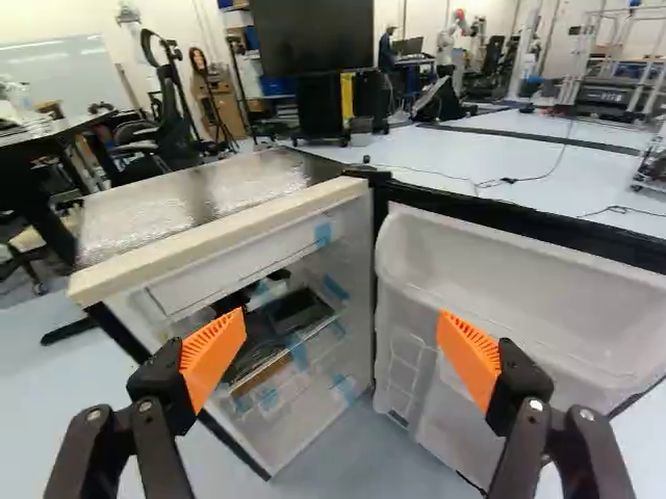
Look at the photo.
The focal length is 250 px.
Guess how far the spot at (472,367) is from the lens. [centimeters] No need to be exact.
approx. 13 centimeters
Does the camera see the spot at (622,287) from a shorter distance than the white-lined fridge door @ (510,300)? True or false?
true
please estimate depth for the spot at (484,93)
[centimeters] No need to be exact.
approx. 610 centimeters
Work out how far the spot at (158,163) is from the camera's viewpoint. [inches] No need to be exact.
approx. 52 inches
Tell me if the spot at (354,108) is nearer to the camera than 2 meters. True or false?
false
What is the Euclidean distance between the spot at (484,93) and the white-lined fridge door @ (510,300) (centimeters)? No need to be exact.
approx. 782 centimeters
